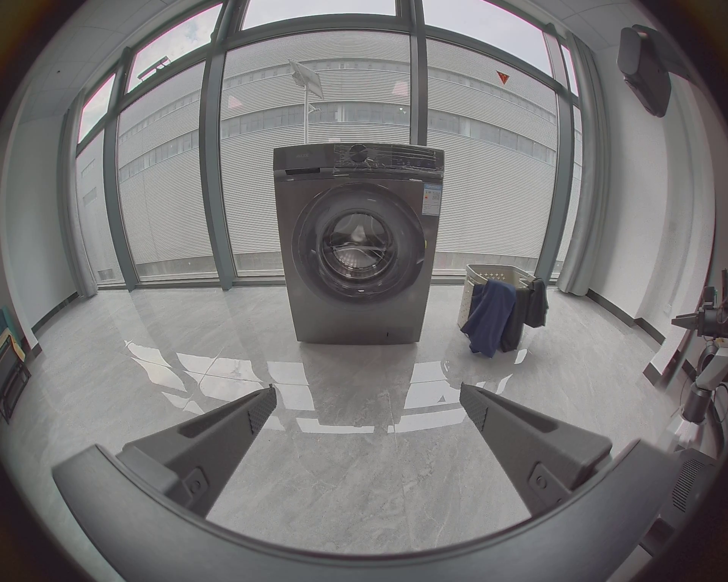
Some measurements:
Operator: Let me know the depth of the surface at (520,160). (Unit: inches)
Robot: 46.5 inches.
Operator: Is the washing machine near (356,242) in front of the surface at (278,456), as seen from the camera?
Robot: No.
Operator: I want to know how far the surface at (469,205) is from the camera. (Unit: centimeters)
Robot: 137.4 centimeters.
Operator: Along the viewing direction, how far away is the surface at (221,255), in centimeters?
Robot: 132.2 centimeters.
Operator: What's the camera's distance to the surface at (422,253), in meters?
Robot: 0.713 meters.
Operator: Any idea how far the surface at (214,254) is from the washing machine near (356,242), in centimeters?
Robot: 127.9 centimeters.
